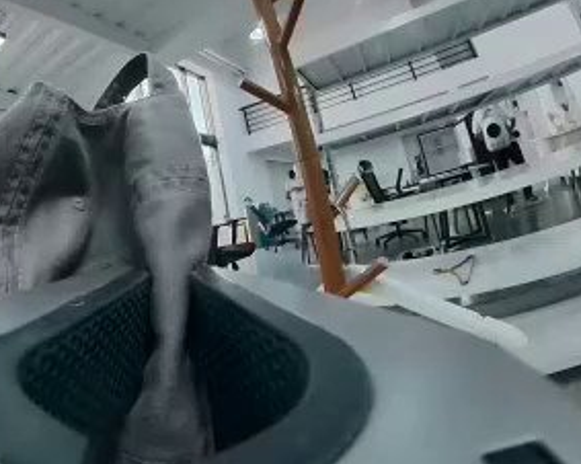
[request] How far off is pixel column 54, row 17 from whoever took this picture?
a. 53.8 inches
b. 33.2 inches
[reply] a.
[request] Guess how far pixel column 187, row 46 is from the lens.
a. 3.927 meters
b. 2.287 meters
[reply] b.
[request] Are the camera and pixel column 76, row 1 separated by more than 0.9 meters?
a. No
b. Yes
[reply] b.
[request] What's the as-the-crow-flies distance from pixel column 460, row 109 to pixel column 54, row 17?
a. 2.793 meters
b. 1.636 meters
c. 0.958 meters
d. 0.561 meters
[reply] a.
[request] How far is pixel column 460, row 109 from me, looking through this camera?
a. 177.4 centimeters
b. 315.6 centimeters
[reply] a.
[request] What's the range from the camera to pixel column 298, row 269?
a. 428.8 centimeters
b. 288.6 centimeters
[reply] a.
